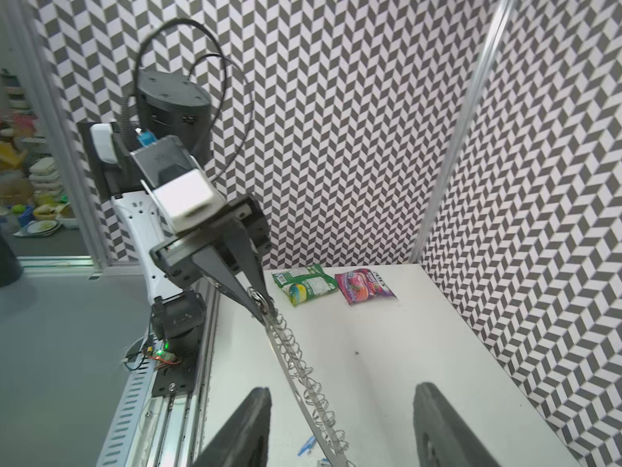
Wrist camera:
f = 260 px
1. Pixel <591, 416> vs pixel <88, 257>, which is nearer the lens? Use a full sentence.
Of pixel <591, 416> and pixel <88, 257>, nearest the camera position is pixel <591, 416>.
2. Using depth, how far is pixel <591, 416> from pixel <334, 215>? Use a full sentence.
The segment joining pixel <591, 416> and pixel <334, 215> has a length of 67.7 centimeters.
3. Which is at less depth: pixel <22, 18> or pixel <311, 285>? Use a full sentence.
In the comparison between pixel <22, 18> and pixel <311, 285>, the closer to the camera is pixel <22, 18>.
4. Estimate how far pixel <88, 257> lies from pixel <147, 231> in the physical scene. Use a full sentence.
The segment joining pixel <147, 231> and pixel <88, 257> has a length of 44.5 centimeters.
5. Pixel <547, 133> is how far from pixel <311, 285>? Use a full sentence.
From pixel <311, 285> to pixel <547, 133> it is 65.1 centimeters.
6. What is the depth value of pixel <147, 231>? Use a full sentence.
Pixel <147, 231> is at a depth of 47.2 centimeters.
